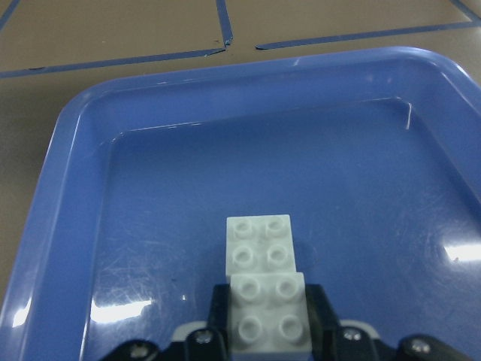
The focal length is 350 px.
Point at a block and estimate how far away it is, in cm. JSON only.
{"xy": [259, 247], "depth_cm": 17.0}
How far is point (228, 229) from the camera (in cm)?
17.9
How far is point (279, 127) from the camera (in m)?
0.252
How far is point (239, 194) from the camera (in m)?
0.215
